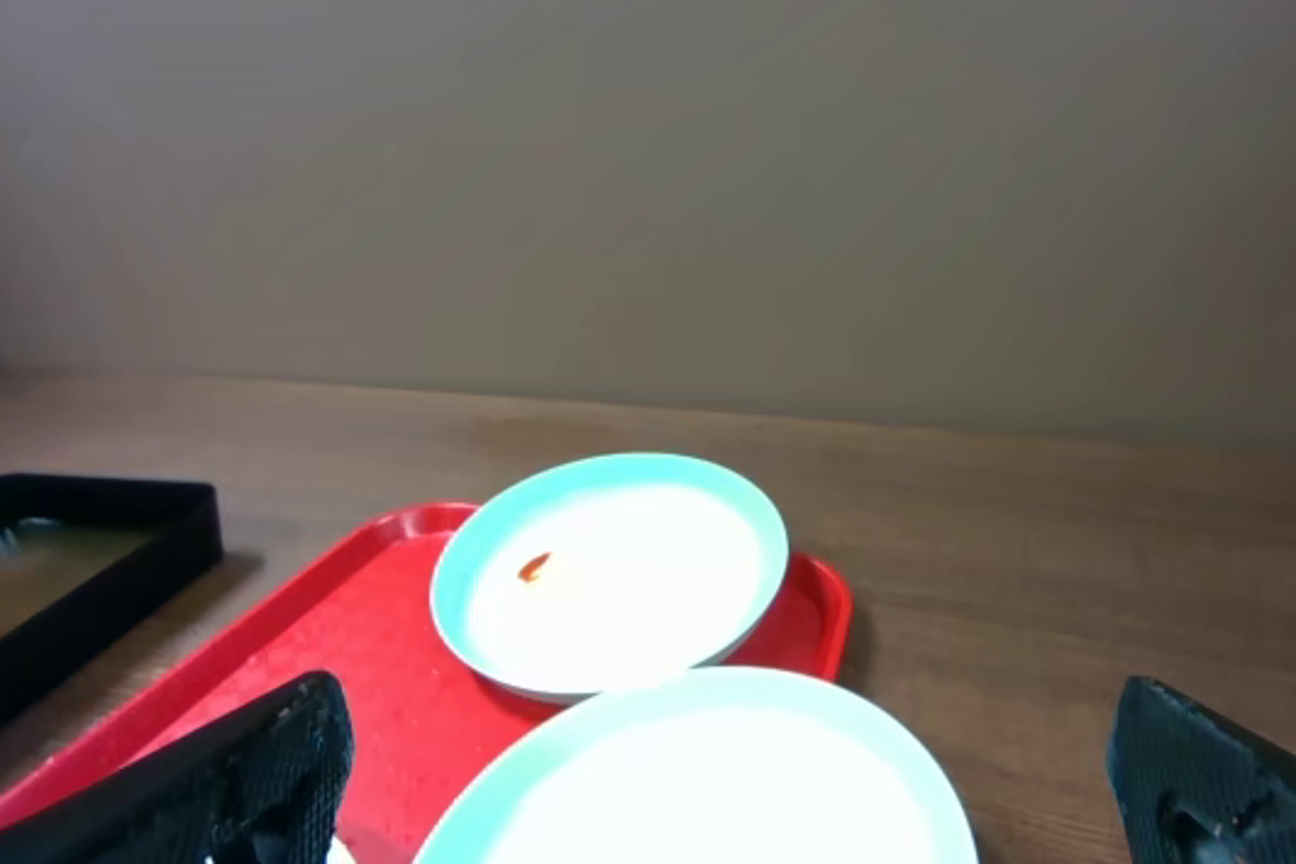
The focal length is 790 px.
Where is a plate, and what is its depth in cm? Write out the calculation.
Location: (608, 572)
Opposite edges: (434, 609), (783, 539)
Size in the image = √((783 - 434)² + (609 - 539)²) = 356 px
Actual size ≈ 17.8 cm
Distance from the camera = focal length × actual size / size in the image = 790 × 17.8 / 356 = 39.5 cm
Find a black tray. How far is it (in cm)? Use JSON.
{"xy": [45, 648], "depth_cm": 36.7}
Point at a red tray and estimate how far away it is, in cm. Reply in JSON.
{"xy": [342, 621], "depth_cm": 41.7}
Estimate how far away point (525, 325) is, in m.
0.677
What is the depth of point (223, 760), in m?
0.072
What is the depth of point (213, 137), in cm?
67.7
